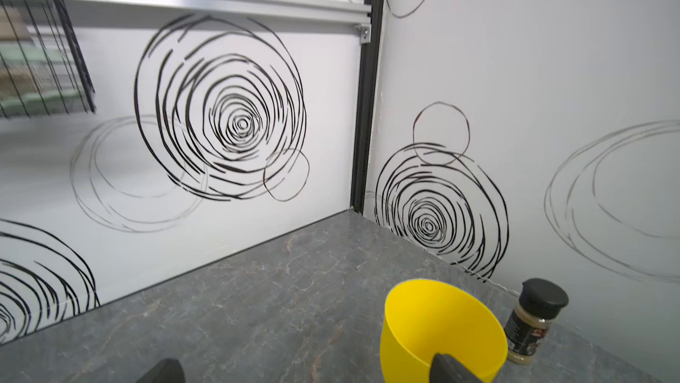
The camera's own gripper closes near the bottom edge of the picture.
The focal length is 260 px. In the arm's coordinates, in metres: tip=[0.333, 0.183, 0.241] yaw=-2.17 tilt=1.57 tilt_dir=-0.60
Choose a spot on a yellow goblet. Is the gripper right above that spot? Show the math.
Yellow goblet: pixel (426, 323)
Where the gripper would land: below the image
Offset right in the image ≈ 0.098 m
Offset up in the image ≈ 0.113 m
Image right, in the arm's axes = (cos(yaw), sin(yaw)) = (cos(-2.17), sin(-2.17)) = (-0.564, -0.826)
Image up, in the arm's axes = (-sin(yaw), cos(yaw)) = (0.826, -0.564)
Move = offset right × image right + offset up × image up = 0.098 × (-0.564, -0.826) + 0.113 × (0.826, -0.564) = (0.038, -0.145) m
New position = tip + move = (0.333, 0.183) + (0.038, -0.145) = (0.371, 0.038) m
Distance to move = √(0.038² + (-0.145)²) = 0.150 m
Lined up (within 0.02 m)? 0.150 ≥ 0.02, so no
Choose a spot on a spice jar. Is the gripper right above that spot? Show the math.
Spice jar: pixel (531, 323)
Where the gripper would land: below the image
Offset right in the image ≈ 0.255 m
Offset up in the image ≈ 0.171 m
Image right, in the arm's axes = (cos(yaw), sin(yaw)) = (cos(-2.17), sin(-2.17)) = (-0.564, -0.826)
Image up, in the arm's axes = (-sin(yaw), cos(yaw)) = (0.826, -0.564)
Move = offset right × image right + offset up × image up = 0.255 × (-0.564, -0.826) + 0.171 × (0.826, -0.564) = (-0.003, -0.307) m
New position = tip + move = (0.333, 0.183) + (-0.003, -0.307) = (0.330, -0.124) m
Distance to move = √((-0.003)² + (-0.307)²) = 0.307 m
Lined up (within 0.02 m)? 0.307 ≥ 0.02, so no
